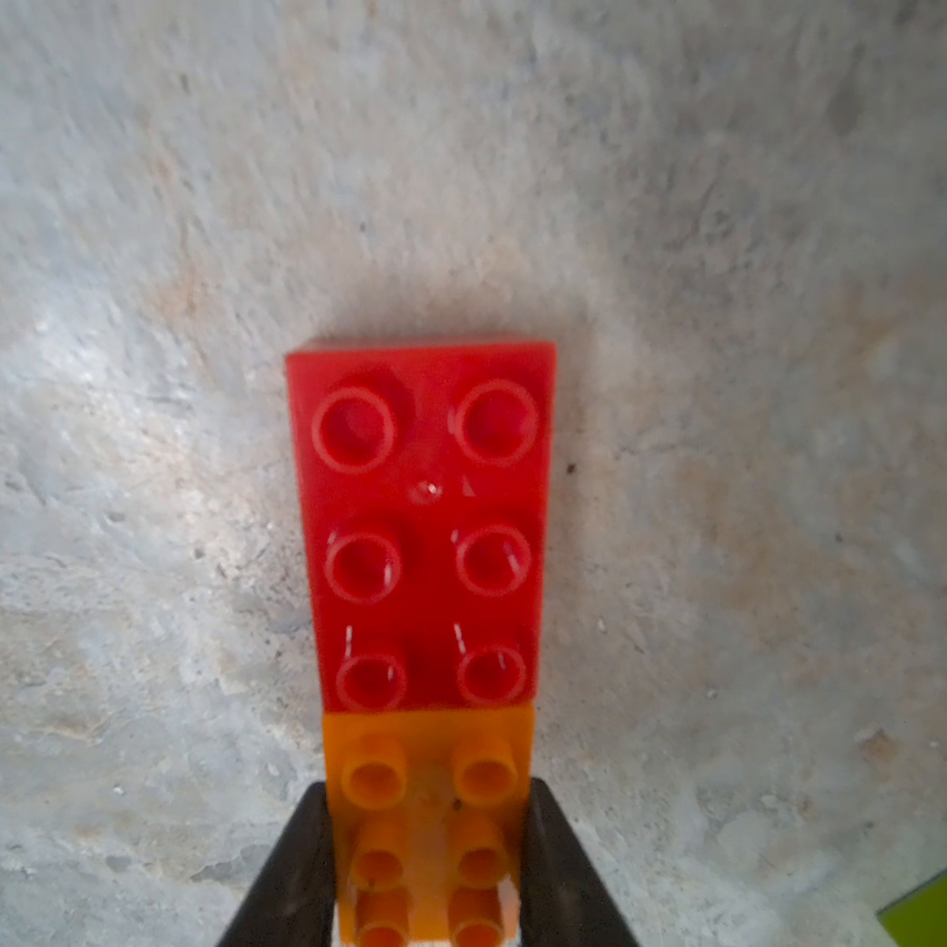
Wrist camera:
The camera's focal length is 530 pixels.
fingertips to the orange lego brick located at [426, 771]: 0.019 metres
